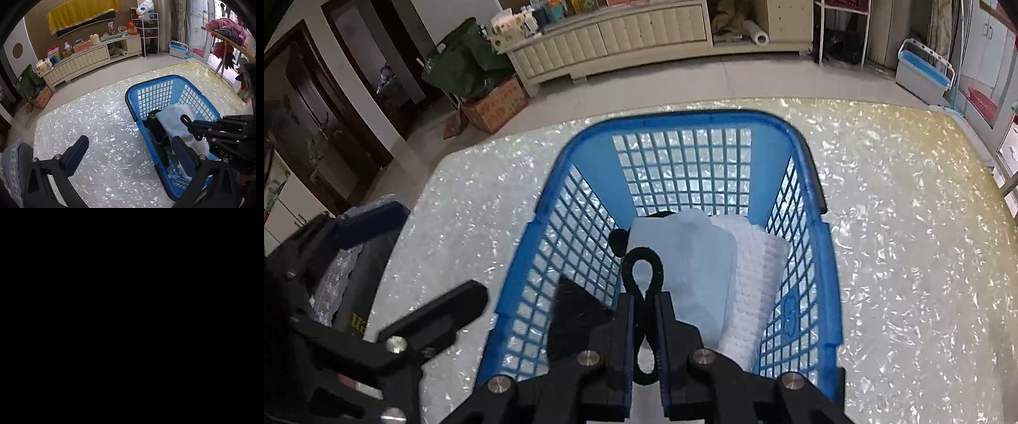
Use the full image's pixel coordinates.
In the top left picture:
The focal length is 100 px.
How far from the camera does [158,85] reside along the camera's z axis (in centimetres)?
24.3

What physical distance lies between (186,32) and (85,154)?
7.585ft

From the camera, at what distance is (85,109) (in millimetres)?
379

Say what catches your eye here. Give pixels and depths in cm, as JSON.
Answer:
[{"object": "glittering tabletop", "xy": [96, 128], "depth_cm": 32.0}, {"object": "long low cabinet", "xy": [88, 59], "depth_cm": 124.4}]

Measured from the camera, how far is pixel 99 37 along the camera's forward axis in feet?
4.085

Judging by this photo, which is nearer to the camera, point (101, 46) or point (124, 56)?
point (101, 46)

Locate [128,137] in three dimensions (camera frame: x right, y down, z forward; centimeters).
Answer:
(-0.3, 9.3, 28.8)

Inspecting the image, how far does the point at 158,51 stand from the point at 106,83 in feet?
4.046

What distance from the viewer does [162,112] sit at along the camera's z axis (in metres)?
0.218

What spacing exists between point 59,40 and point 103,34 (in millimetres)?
750

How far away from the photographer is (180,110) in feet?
0.690

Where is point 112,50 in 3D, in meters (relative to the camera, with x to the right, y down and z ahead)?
(-0.298, -0.975, 1.459)

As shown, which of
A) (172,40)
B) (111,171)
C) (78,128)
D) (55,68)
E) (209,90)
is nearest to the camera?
(111,171)

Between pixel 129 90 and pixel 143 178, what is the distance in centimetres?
22.8

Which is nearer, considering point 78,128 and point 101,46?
point 78,128

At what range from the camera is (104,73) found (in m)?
1.335

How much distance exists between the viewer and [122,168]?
231 mm

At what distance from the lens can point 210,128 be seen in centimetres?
10.7
